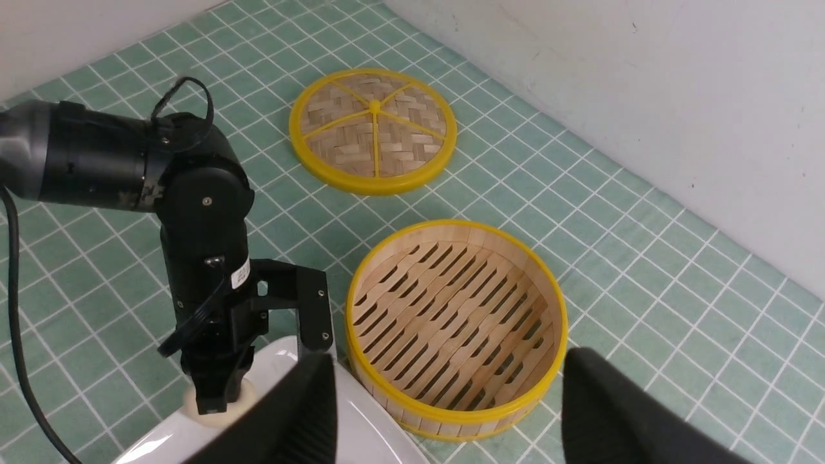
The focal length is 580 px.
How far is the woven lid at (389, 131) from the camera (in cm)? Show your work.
Actual size ≈ 22.0 cm
Edge pixels: (290, 131), (456, 131)
Size in pixels = 456 - 290 = 166 px
Distance from the camera = focal length × actual size / size in pixels = 580 × 22.0 / 166 = 76.9 cm
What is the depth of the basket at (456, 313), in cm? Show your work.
Actual size ≈ 22.5 cm
Edge pixels: (377, 245), (533, 406)
Size in pixels = √((533 - 377)² + (406 - 245)²) = 224 px
Distance from the camera = focal length × actual size / size in pixels = 580 × 22.5 / 224 = 58.3 cm
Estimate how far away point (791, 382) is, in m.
0.637
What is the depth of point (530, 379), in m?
0.583
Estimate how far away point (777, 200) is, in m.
0.675
